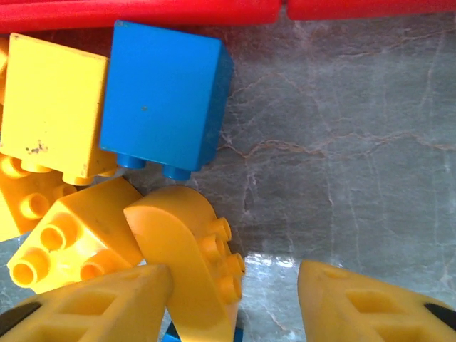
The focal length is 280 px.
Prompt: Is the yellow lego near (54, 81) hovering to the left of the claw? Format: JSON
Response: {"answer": true}

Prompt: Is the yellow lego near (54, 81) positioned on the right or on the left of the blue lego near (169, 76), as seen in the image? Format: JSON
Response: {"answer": "left"}

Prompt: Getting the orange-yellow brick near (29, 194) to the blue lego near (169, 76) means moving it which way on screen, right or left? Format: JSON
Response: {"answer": "right"}

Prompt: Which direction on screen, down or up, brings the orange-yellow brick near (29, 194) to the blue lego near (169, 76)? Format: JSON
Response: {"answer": "up"}

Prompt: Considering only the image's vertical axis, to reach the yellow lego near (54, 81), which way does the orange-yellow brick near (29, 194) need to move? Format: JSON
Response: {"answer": "up"}

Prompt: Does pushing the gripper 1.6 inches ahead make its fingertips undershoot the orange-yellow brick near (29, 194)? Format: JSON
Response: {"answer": false}

